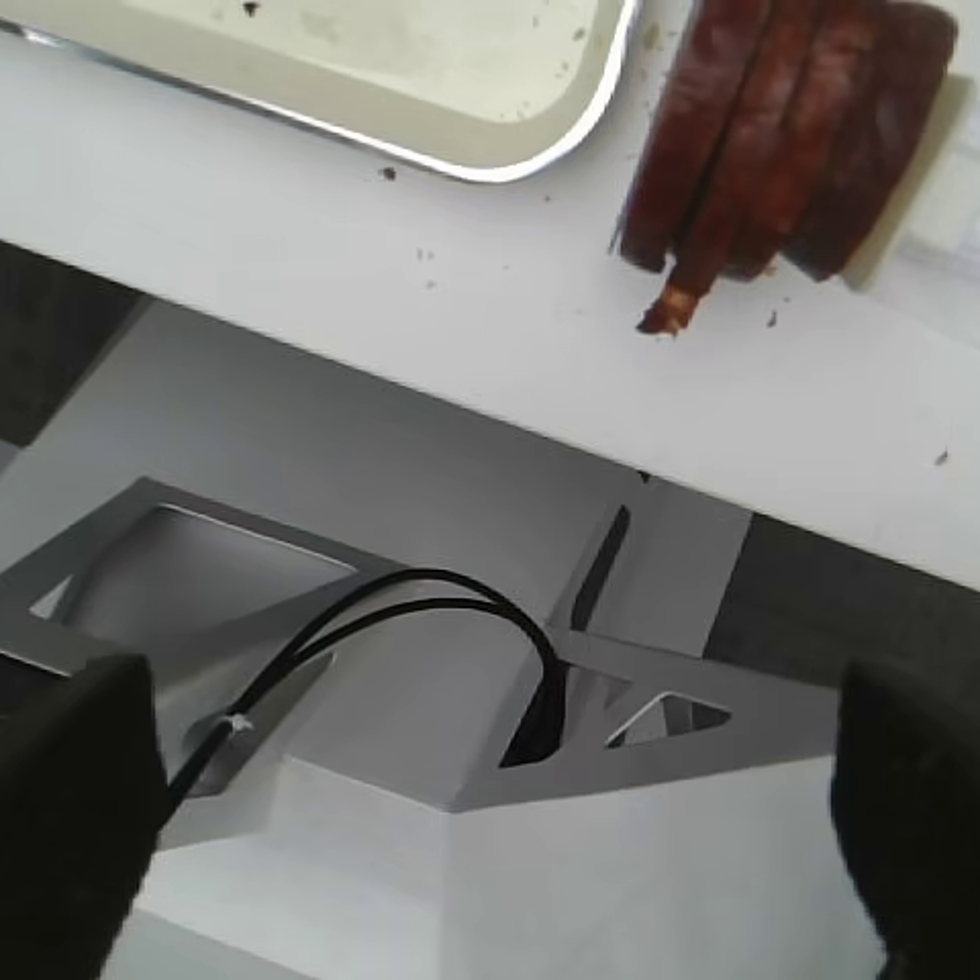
1. Is the pointing axis of your fingers within 3 centimetres of the meat patties near <793, 135>?
no
2. Robot, how far forward along the gripper's axis is the meat patties near <793, 135> from your fingertips, in cm? Answer in a sentence.
The gripper's remaining advance to be level with the meat patties near <793, 135> is 7.6 centimetres.
